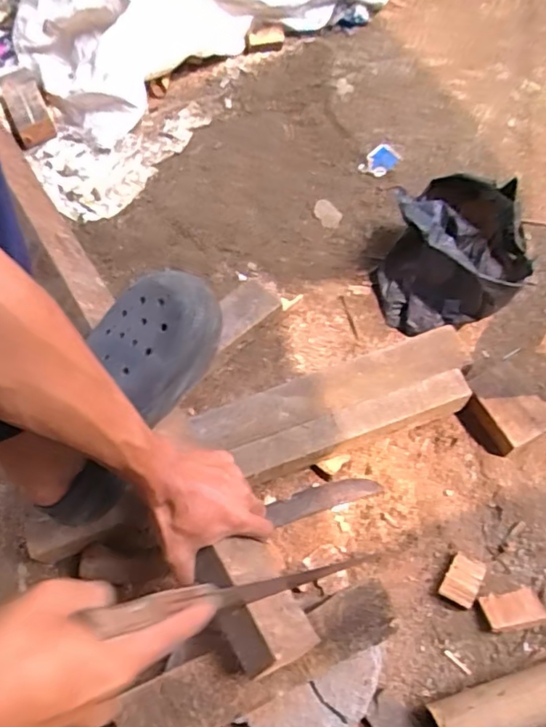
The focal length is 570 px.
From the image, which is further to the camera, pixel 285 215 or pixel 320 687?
pixel 285 215

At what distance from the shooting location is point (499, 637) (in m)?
0.610

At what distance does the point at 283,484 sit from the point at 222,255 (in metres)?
0.347

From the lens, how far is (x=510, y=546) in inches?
26.14

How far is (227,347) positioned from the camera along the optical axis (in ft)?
2.407

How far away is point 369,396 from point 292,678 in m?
0.331

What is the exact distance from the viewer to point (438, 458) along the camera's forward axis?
718mm

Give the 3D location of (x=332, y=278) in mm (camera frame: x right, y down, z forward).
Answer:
(81, -115, 822)

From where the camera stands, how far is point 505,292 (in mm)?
700

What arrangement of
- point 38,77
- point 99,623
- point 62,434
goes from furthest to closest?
point 38,77
point 62,434
point 99,623

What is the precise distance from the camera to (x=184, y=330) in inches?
20.66

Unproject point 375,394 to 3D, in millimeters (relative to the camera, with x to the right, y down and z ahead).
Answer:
(122, 40, 694)

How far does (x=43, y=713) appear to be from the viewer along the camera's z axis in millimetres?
262

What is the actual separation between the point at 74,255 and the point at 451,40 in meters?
0.723

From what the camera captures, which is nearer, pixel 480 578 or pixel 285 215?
pixel 480 578

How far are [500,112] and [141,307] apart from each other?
27.94 inches

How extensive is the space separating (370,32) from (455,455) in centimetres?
74.4

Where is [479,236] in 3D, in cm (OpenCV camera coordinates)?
(26.3, -16.0, 77.3)

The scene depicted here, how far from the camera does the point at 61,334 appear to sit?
346 mm

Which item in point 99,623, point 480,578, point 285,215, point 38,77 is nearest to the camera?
point 99,623

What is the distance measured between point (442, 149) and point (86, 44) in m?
0.593

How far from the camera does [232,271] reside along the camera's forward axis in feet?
2.743

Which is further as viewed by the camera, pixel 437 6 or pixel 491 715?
pixel 437 6
